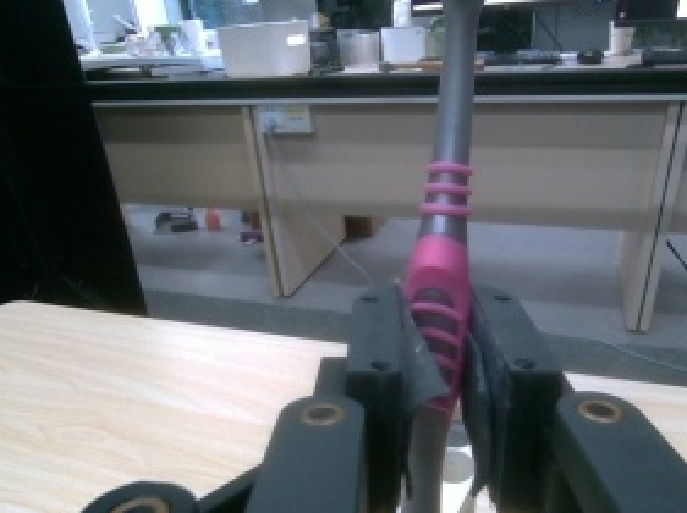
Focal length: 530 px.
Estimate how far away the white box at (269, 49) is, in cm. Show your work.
Real size ≈ 24.8 cm
Edge pixels: (224, 53), (309, 46)
Size in the image = √((309 − 224)² + (53 − 46)²) = 85 px
Depth = focal length × real size ÷ size in the image = 530 × 24.8 ÷ 85 = 154.6 cm
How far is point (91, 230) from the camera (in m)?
1.40
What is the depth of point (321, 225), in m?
2.05
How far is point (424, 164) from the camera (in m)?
1.58
